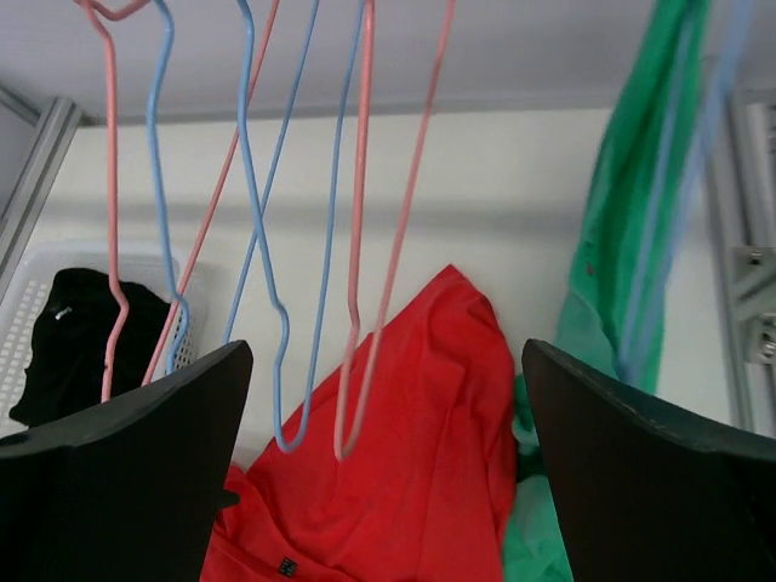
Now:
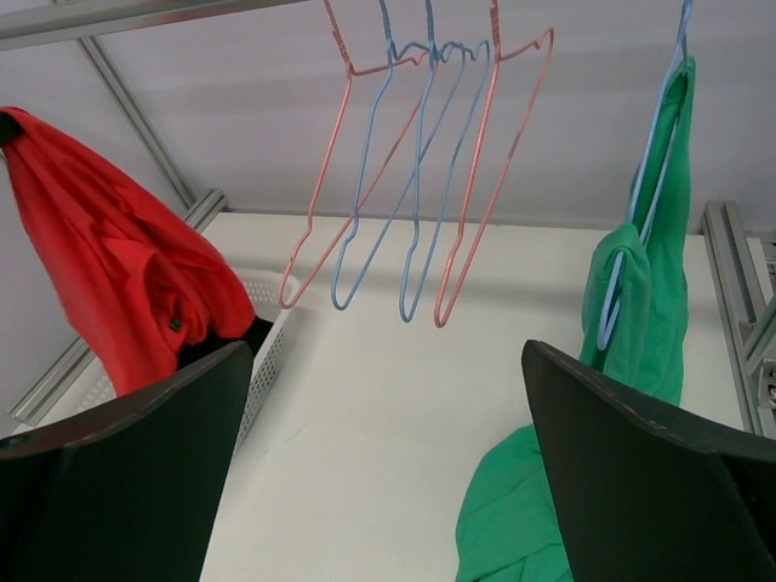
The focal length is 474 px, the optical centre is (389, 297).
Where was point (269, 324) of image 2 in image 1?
[167, 306]
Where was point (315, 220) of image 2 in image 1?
[203, 128]
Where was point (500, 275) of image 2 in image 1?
[442, 193]
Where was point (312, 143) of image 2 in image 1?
[162, 27]
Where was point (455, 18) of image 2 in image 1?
out of view
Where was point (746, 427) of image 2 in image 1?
[729, 378]
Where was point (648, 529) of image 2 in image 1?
on the gripper
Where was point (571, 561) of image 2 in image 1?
on the gripper
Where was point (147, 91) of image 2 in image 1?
out of view
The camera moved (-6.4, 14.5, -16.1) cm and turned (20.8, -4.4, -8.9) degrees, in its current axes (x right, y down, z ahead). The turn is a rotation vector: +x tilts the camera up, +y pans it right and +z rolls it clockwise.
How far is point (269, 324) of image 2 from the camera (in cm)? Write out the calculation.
Match in image 1: (167, 306)
Lens distortion: small
With the camera's turn undone = (167, 306) rotated by (-20.8, 4.4, 8.9) degrees = (186, 449)
Shift in y = 449 − 324 = 125 px
Pixels from centre = 449 − 297 = 152 px
Depth = (focal length × move down − pixels from centre × move ahead) / shift = (474 × 14.5 − 152 × (-16.1)) / 125 = (6873 − (-2447.2)) / 125 = 9320.2 / 125 = 74.6 cm
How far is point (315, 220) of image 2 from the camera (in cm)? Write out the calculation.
Match in image 1: (203, 128)
Lens distortion: small
With the camera's turn undone = (203, 128) rotated by (-20.8, 4.4, 8.9) degrees = (268, 287)
Shift in y = 287 − 220 = 67 px
Pixels from centre = 287 − 297 = -10 px
Depth = (focal length × move down − pixels from centre × move ahead) / shift = (474 × 14.5 − (-10) × (-16.1)) / 67 = (6873 − 161) / 67 = 6712 / 67 = 100.2 cm
